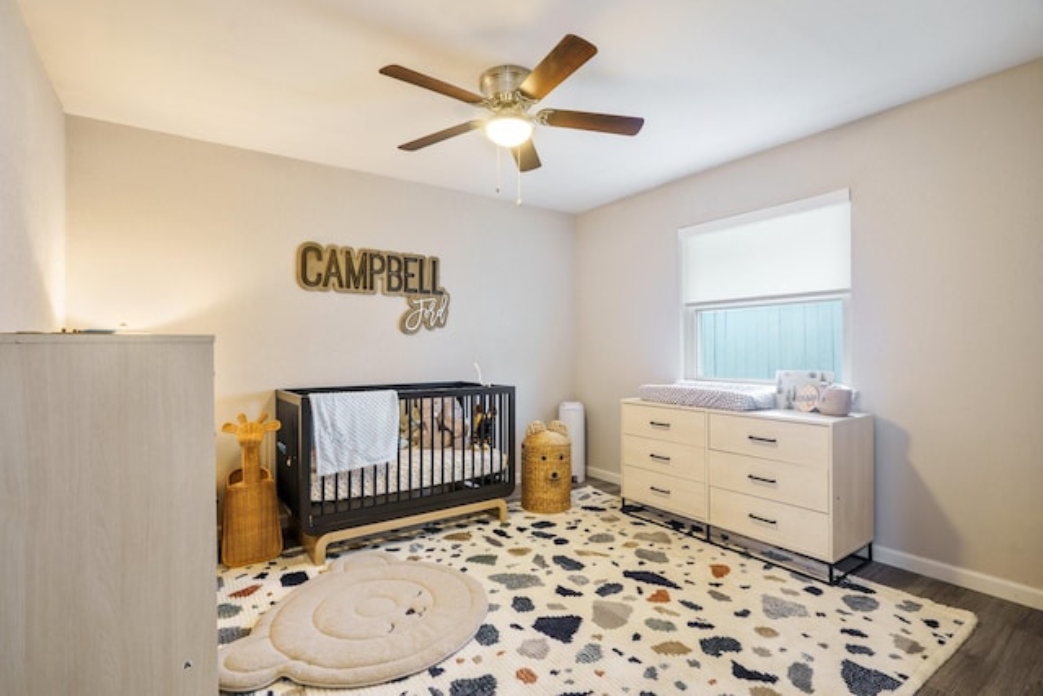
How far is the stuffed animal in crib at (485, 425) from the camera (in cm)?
329.7
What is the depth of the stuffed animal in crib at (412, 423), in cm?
316.1
